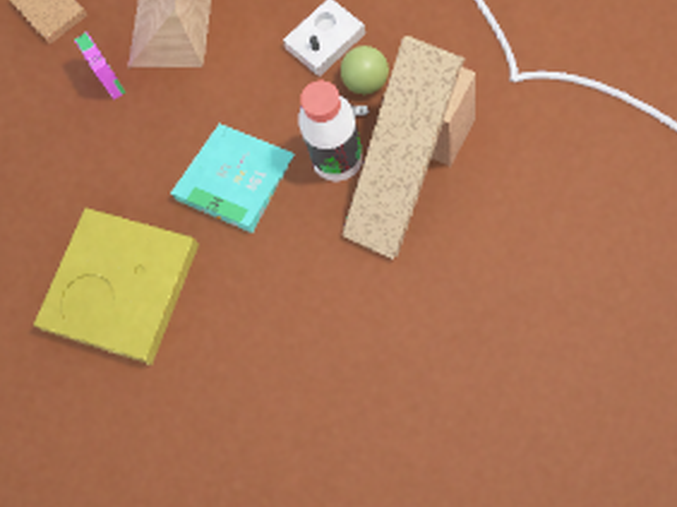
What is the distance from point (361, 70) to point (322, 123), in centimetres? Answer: 9.9cm
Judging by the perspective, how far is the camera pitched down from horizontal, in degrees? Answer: 70°
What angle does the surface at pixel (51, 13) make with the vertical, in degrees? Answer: 89°
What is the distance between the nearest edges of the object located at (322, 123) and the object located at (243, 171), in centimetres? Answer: 1.6cm
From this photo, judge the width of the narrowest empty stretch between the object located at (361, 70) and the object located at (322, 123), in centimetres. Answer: 3.5cm
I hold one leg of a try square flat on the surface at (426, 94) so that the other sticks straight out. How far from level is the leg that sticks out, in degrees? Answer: 47°
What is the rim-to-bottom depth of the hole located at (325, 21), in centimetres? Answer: 1.1cm
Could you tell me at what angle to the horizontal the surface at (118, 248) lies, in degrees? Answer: 0°
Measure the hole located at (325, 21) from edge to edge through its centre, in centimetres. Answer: 2.0cm
